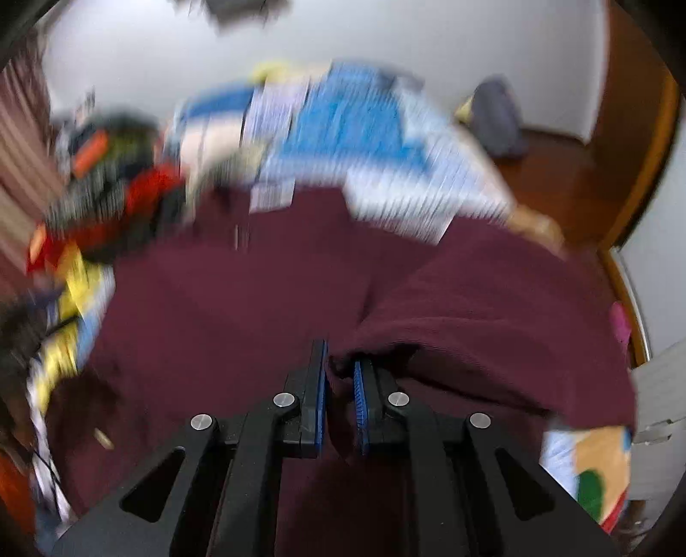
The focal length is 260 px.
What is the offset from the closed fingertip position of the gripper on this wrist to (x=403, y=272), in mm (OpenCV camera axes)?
(54, -46, 80)

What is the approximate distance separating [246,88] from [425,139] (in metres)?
0.543

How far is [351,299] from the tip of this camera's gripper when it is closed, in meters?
0.068

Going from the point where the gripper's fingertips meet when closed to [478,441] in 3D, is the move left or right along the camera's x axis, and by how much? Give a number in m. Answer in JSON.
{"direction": "right", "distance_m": 0.035}

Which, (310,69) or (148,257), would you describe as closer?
(148,257)

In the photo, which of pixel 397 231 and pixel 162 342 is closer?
pixel 162 342

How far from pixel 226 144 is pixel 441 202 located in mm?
516

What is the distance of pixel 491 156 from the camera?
105.5 cm

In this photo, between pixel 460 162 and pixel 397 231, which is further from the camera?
pixel 460 162

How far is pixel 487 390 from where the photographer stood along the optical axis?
10.3cm

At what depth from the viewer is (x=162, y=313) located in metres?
0.203

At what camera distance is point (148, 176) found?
1.332 feet

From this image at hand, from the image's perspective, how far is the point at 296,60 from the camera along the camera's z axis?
975mm

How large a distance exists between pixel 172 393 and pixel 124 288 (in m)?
0.190

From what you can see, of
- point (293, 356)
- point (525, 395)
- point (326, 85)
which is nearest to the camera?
point (525, 395)

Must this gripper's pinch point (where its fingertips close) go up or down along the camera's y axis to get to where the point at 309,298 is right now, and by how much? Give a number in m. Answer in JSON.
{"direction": "up", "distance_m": 0.026}

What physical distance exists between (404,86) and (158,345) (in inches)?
27.74

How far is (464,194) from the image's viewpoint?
0.305 metres

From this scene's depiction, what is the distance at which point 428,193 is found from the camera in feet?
1.016

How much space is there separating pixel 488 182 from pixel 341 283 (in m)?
0.326

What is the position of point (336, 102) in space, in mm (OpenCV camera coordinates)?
(3, -380, 457)

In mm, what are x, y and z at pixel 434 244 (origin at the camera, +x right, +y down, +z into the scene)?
(92, -38, 232)

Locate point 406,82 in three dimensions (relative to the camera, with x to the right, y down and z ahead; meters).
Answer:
(0.184, -0.525, 0.523)

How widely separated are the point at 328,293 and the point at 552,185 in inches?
53.53

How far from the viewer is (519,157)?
102.3 centimetres

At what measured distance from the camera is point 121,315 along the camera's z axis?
212mm

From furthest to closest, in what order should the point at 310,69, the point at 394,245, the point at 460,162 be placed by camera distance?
the point at 310,69 → the point at 460,162 → the point at 394,245
